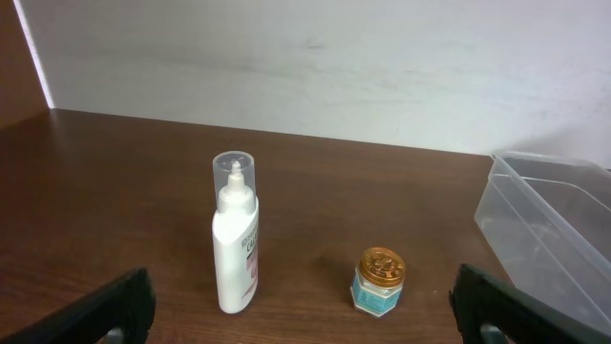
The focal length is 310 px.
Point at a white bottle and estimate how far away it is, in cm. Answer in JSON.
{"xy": [236, 215], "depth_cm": 22.6}
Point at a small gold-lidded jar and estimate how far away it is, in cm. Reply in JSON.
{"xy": [376, 287], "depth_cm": 26.3}
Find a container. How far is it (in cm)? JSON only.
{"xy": [544, 209], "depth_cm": 29.6}
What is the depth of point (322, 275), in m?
0.319
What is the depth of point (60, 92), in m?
0.629
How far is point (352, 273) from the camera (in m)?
0.324
